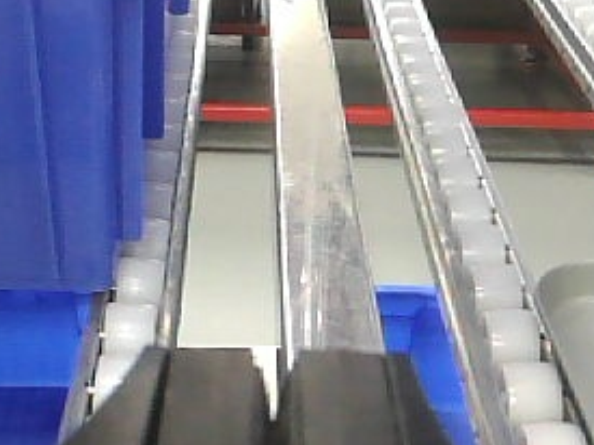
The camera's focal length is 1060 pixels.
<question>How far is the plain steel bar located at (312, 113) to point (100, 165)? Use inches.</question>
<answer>7.1 inches</answer>
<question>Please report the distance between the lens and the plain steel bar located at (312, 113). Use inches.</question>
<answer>22.9 inches</answer>
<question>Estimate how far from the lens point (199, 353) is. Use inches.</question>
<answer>4.5 inches</answer>
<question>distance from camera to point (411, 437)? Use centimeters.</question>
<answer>10.1 centimeters</answer>
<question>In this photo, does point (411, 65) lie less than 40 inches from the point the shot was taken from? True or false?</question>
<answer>True</answer>
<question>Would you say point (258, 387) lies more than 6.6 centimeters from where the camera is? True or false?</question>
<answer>True</answer>
